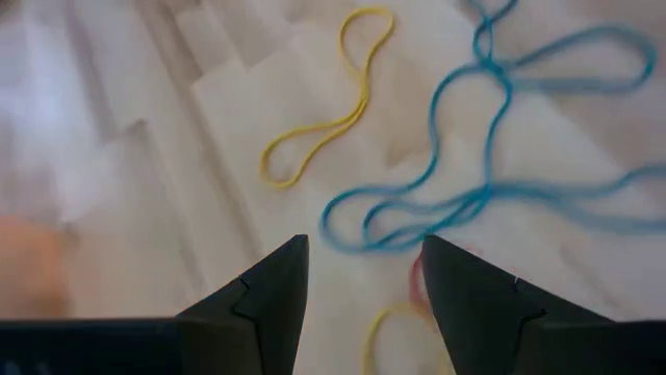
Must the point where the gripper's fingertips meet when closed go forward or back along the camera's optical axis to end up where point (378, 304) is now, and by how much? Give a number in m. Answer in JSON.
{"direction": "forward", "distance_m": 0.062}

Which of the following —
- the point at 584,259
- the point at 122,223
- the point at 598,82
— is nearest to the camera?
the point at 584,259

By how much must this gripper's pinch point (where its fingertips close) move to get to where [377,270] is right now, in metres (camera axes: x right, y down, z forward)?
(0.011, 0.023, 0.067)

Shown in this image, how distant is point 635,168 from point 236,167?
0.215m

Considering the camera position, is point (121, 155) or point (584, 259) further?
point (121, 155)

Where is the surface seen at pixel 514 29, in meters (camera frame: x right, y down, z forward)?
(0.104, -0.093, 0.194)

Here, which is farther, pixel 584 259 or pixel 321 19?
pixel 321 19

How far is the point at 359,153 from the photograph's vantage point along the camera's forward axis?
0.198 metres

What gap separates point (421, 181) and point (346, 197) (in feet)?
0.141

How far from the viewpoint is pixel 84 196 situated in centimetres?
24.8

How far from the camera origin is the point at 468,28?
0.202 meters

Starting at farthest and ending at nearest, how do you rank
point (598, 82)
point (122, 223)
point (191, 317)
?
point (122, 223) → point (598, 82) → point (191, 317)

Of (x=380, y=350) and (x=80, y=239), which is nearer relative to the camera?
(x=380, y=350)

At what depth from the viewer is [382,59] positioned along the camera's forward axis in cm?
21.2

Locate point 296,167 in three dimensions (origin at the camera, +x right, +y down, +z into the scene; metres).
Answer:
(-0.024, -0.014, 0.207)

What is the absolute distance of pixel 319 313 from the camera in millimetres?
178

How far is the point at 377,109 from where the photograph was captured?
20.3 centimetres

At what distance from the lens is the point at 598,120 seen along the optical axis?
168mm

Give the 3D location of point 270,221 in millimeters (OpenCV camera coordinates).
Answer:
(-39, 18, 201)

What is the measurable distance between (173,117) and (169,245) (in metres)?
0.095

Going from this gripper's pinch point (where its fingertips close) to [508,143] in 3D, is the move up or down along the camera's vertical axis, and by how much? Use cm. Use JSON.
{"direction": "up", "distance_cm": 4.4}

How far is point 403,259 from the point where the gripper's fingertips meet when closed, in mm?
71

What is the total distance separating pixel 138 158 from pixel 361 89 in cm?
16.8

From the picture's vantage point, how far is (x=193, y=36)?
26.6 centimetres

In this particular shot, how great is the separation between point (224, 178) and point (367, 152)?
0.095 meters

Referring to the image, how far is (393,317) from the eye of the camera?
0.551ft

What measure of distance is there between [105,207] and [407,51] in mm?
234
